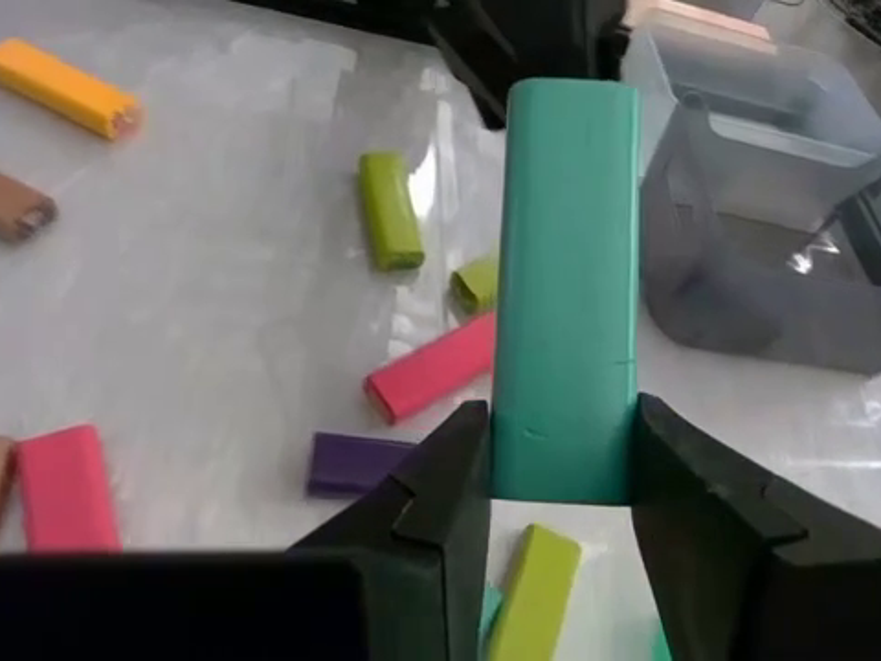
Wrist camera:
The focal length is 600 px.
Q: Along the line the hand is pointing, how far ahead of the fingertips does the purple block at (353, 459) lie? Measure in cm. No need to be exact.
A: 12
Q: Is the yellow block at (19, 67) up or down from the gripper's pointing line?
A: up
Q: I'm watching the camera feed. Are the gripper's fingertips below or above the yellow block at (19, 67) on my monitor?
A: below
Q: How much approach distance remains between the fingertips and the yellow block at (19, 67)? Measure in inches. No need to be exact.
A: 9
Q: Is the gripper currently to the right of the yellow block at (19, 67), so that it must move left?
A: yep
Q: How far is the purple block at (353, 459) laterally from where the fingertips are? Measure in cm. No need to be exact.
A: 7 left
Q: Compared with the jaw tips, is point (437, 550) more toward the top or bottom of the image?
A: bottom
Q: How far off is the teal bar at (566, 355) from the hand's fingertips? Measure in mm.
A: 17
